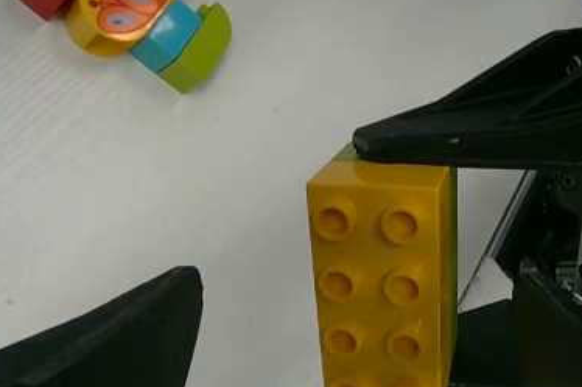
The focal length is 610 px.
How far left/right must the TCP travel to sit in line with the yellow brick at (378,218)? Right by 6 millimeters
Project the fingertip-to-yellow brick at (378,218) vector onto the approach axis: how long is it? Roughly 6 millimeters
